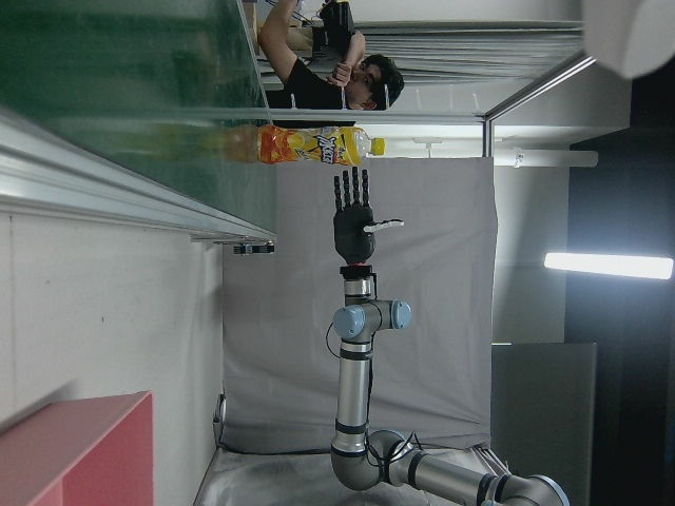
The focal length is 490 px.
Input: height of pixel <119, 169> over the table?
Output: about 0.0 inches
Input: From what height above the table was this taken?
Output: about 3.0 inches
